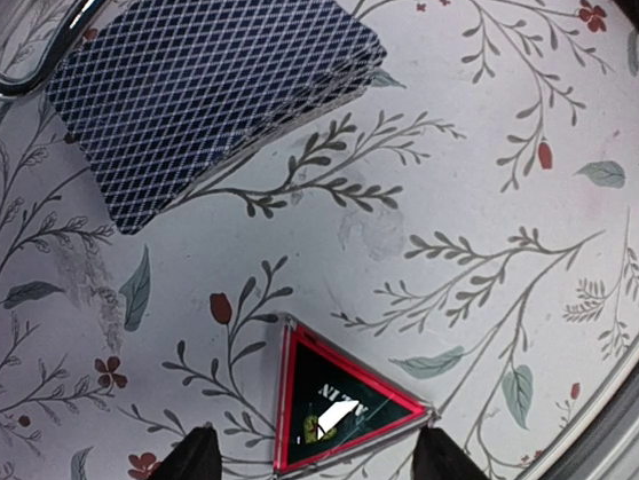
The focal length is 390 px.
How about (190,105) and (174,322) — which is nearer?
(190,105)

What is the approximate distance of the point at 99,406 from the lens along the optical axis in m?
0.131

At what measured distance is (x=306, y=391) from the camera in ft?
0.424

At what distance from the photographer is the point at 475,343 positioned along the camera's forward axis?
0.136m

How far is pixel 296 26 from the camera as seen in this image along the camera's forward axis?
0.318ft

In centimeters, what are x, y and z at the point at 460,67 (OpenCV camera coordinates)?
(5.1, -6.3, 12.6)

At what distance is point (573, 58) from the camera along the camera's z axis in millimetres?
127

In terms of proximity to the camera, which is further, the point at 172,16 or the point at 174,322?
the point at 174,322

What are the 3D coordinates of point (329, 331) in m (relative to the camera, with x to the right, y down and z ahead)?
(0.003, 0.032, 0.132)

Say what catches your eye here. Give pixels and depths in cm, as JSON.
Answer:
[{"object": "counter", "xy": [468, 151], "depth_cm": 12.9}, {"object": "triangle marker", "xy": [337, 406], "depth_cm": 13.0}]

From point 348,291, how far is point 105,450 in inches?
4.88

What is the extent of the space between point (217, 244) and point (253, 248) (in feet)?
0.041

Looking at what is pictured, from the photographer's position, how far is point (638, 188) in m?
0.134

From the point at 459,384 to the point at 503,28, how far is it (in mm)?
139

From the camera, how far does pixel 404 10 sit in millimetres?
123

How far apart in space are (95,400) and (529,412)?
182 mm

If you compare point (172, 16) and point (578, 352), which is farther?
point (578, 352)

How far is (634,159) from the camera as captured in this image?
0.133 meters
